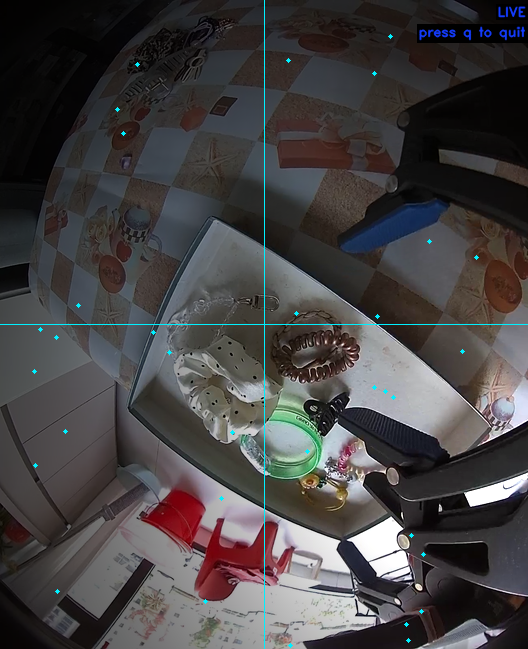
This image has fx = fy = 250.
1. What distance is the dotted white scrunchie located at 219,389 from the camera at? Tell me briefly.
About 19.1 centimeters.
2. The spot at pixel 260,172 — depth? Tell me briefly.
Somewhere near 17.6 centimeters.
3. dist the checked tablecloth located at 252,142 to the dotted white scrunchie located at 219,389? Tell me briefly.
Around 21.1 centimeters.
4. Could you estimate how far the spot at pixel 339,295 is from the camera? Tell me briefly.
Depth: 16.4 centimeters.
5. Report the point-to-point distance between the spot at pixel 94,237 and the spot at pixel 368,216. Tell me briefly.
Around 30.1 centimeters.
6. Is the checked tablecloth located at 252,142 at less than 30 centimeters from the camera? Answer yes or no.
yes
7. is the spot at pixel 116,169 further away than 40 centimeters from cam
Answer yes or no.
no
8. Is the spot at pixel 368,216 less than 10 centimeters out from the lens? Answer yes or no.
yes
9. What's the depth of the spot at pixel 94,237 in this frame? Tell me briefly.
Estimated at 22.7 centimeters.
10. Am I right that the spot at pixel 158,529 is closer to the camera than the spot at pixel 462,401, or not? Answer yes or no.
no
